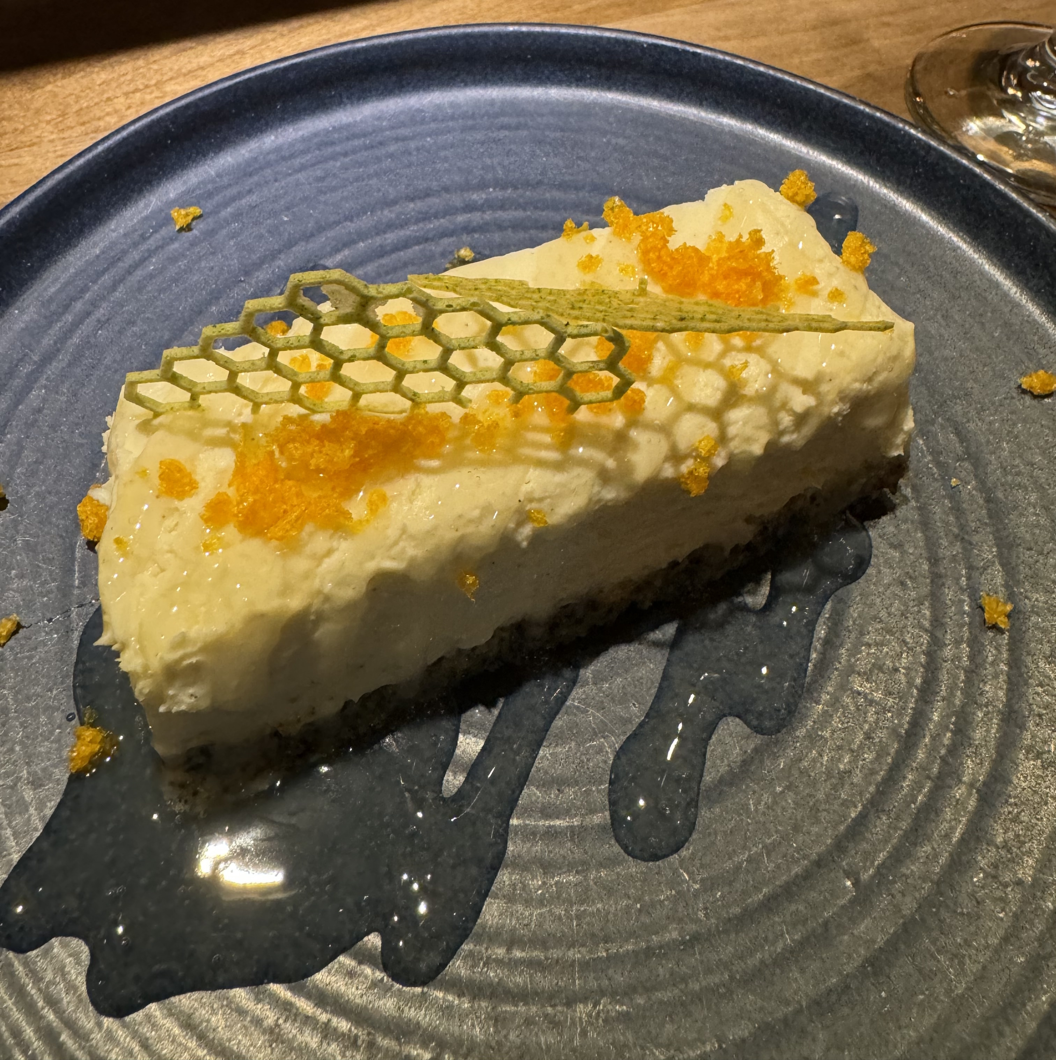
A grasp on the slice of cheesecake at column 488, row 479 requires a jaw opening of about 4.9 cm.
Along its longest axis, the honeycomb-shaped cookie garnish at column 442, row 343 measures 9.8 cm.
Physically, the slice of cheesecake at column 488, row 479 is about 11.6 cm in length.
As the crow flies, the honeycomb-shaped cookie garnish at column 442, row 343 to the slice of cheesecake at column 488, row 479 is 1.9 cm.
